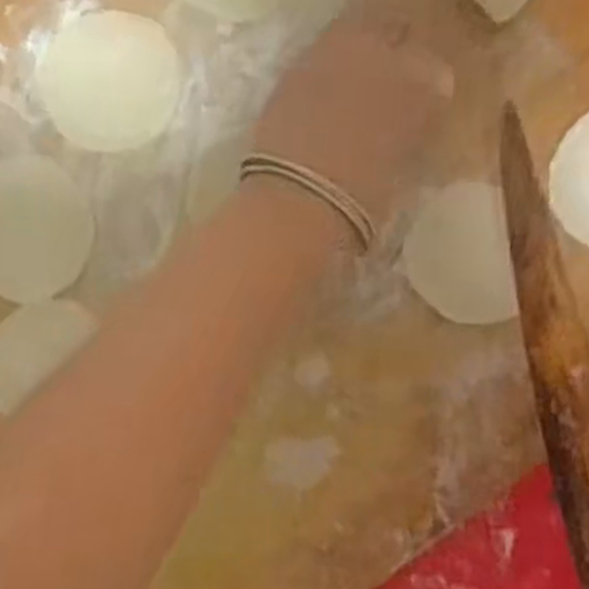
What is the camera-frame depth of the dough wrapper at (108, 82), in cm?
45.3
